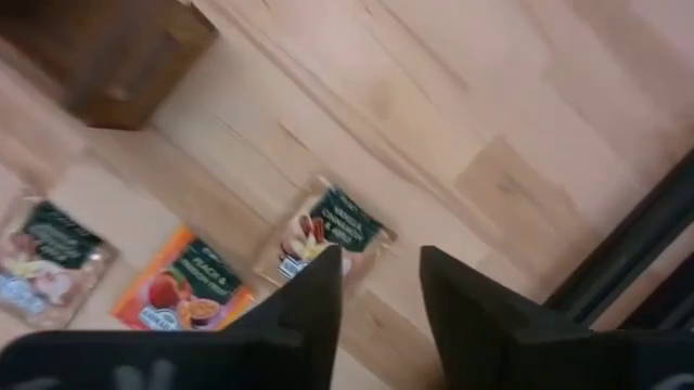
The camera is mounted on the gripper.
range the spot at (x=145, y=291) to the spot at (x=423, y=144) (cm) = 20
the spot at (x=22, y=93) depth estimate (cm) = 21
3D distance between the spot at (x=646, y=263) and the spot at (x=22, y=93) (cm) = 41
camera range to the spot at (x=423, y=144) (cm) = 23
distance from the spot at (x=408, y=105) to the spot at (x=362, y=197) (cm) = 7
